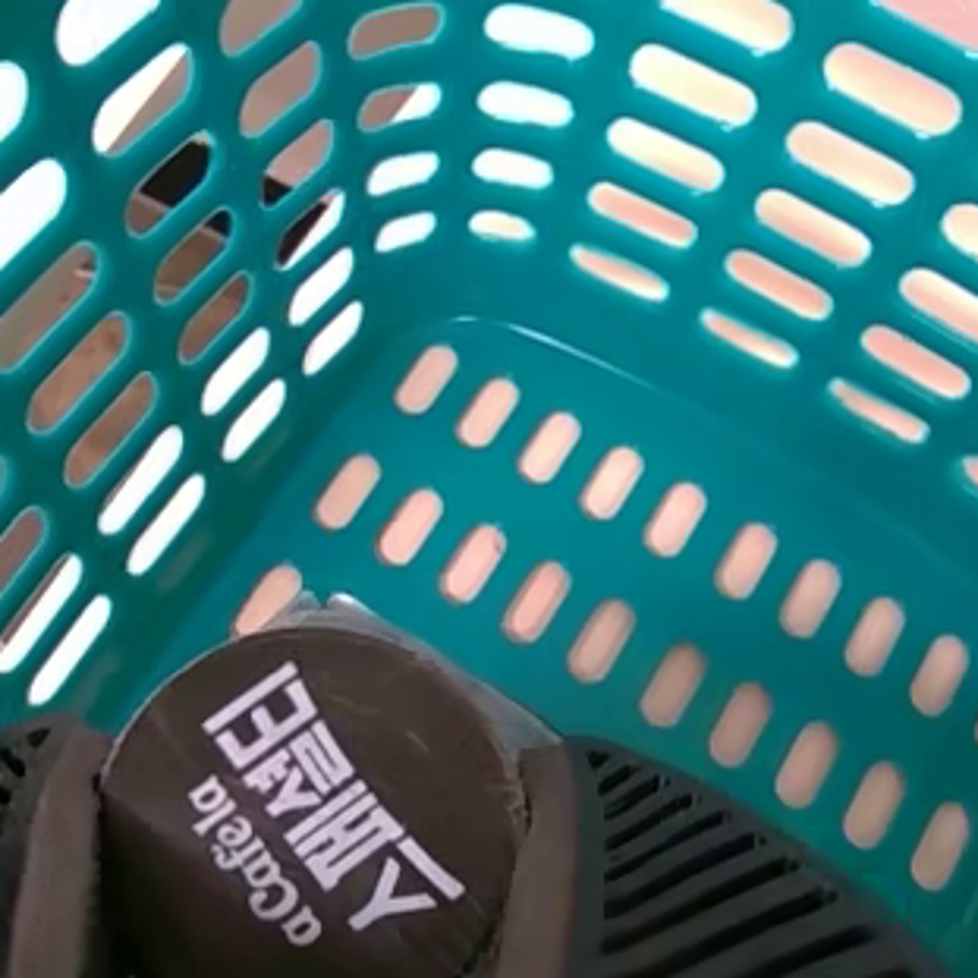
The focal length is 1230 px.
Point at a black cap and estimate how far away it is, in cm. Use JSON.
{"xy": [316, 790], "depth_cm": 11.1}
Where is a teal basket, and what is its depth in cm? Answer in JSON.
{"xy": [819, 344], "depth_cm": 27.4}
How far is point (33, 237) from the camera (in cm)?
18.0
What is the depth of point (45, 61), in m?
0.164
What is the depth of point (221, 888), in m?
0.110
